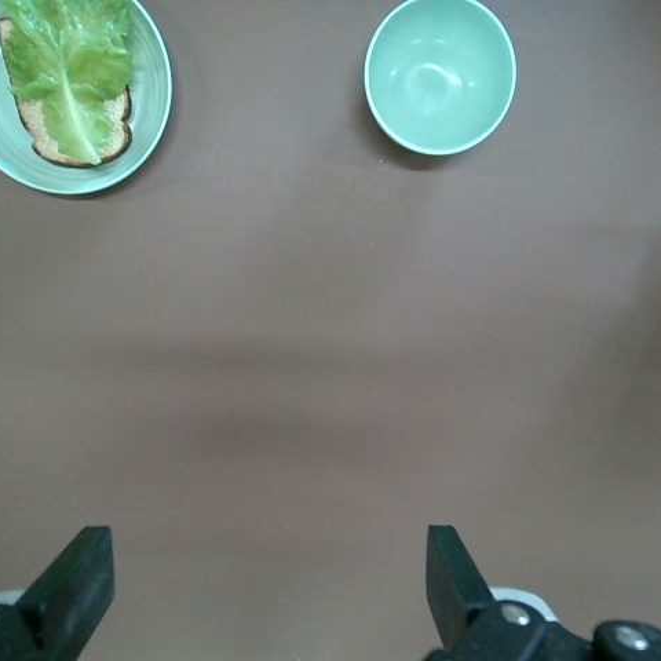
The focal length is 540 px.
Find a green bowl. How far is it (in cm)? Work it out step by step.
Position in the image: (439, 65)
Opposite edges: (365, 77), (515, 77)
Apparent size = 515 - 365 = 150 px
Actual size ≈ 13.3 cm
Depth = focal length · actual size / apparent size = 540 · 13.3 / 150 = 47.9 cm
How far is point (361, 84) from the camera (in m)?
0.51
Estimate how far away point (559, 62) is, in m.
0.52
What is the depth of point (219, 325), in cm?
54.8
